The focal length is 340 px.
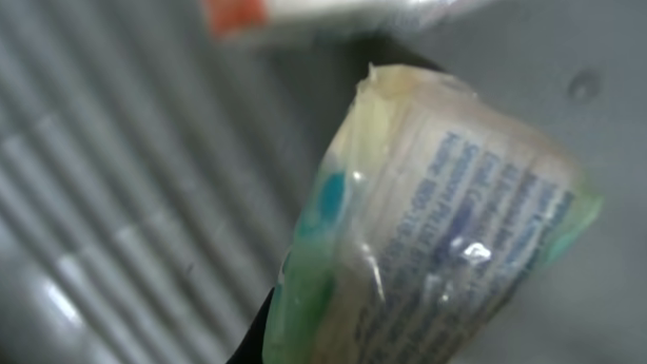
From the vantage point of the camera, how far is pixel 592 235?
0.286ft

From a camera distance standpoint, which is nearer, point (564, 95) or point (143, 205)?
point (564, 95)

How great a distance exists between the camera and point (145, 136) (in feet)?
0.300

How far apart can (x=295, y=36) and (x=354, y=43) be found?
1.4 centimetres

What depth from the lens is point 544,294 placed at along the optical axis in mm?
94

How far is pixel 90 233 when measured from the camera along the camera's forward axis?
0.104 m

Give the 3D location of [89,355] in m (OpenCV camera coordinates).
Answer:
(-0.082, 0.061, 0.118)

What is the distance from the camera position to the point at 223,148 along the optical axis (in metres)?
0.090

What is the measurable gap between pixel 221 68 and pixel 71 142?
5.0 cm

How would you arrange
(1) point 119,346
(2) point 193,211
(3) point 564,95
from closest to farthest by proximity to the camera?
1. (3) point 564,95
2. (2) point 193,211
3. (1) point 119,346

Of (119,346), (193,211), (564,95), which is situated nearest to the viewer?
(564,95)

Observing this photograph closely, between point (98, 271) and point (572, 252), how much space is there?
0.139 meters

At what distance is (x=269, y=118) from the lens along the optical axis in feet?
0.283

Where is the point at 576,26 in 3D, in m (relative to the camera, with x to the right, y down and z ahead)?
(0.054, -0.033, 0.073)

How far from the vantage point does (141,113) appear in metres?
0.089

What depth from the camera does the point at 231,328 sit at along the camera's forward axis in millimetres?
111

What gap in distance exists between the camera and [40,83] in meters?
0.090

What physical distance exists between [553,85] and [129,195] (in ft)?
0.371

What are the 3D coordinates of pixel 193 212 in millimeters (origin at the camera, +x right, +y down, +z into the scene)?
(-37, 9, 98)

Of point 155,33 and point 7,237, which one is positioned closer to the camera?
point 155,33

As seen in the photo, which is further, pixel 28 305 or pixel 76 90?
pixel 28 305

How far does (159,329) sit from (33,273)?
0.146ft

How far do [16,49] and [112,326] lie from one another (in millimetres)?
89
